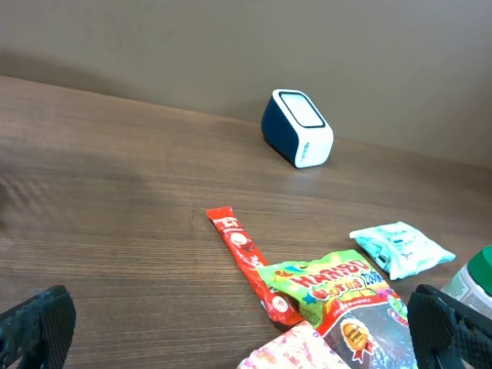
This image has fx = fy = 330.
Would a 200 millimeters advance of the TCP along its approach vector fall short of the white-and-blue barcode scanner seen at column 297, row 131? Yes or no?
yes

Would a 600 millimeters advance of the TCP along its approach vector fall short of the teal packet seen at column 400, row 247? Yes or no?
no

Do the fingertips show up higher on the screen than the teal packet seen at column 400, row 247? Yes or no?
no

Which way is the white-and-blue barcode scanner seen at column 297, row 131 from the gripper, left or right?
right

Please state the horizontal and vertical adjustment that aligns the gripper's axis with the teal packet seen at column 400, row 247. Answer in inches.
right: 7.3, down: 6.7

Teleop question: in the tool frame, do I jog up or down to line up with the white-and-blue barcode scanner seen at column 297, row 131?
down

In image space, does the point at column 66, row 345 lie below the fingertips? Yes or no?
yes

